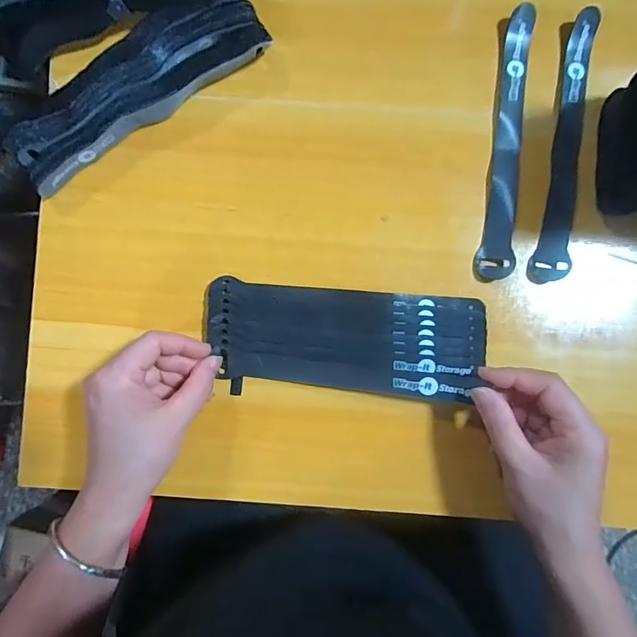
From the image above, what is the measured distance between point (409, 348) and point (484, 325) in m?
0.06

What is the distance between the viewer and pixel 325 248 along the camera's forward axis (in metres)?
0.34

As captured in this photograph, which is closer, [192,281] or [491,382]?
[491,382]

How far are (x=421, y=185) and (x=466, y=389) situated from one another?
15.5cm

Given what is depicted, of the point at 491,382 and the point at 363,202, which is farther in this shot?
the point at 363,202

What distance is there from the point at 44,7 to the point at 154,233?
0.585 feet

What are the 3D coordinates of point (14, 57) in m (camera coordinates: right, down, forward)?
(-0.233, -0.200, 0.345)

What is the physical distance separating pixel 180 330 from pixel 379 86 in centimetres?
23.8

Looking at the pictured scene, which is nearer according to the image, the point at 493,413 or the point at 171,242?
the point at 493,413

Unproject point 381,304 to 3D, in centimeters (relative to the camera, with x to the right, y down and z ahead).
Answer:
(4.7, -1.0, 33.7)

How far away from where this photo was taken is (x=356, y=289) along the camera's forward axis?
1.118 ft

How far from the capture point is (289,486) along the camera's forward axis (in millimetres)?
328

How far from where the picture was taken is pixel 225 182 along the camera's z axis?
13.57 inches

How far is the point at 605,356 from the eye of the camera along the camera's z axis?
1.107 ft

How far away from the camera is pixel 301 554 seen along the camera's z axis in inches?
11.63

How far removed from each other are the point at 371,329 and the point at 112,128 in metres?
0.24

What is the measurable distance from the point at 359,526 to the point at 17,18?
1.455 ft

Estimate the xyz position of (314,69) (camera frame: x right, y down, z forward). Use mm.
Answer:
(-3, -191, 350)

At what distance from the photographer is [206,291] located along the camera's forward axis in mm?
332

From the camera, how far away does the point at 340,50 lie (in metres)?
0.35

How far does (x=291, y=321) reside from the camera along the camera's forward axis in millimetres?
335
